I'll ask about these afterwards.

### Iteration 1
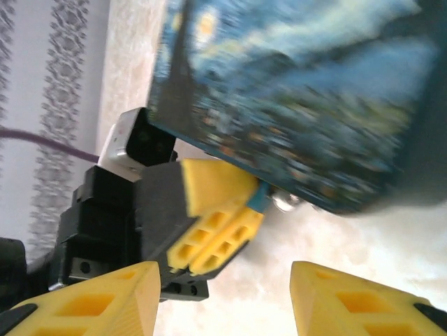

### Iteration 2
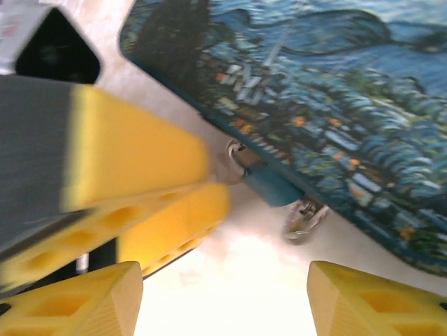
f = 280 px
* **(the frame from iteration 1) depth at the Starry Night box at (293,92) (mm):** 99
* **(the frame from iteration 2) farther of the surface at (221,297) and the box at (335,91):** surface at (221,297)

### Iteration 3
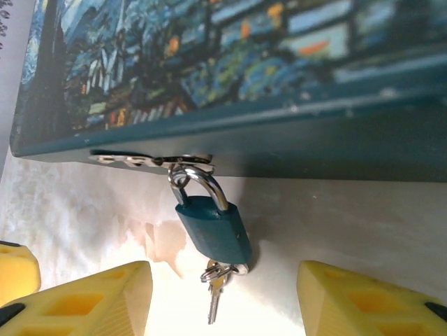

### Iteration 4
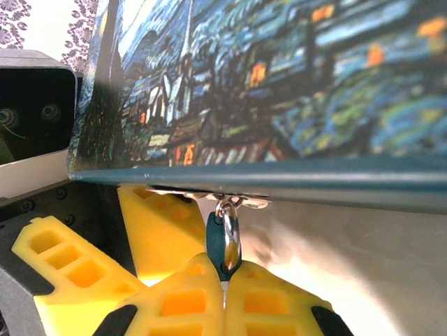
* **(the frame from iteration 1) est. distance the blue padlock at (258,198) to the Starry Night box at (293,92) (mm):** 61
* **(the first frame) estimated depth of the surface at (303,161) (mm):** 92
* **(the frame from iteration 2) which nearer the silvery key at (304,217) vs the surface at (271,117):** surface at (271,117)
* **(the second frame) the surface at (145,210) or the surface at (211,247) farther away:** surface at (211,247)
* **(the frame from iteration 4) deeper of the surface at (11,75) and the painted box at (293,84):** surface at (11,75)
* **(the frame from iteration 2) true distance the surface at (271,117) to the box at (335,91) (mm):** 20
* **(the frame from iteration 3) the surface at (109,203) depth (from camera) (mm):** 210
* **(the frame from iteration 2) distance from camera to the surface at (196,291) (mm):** 180
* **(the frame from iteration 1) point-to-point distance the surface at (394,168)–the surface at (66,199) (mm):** 697
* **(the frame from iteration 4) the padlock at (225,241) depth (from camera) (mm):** 89
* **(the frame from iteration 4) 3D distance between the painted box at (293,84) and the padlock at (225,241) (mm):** 60
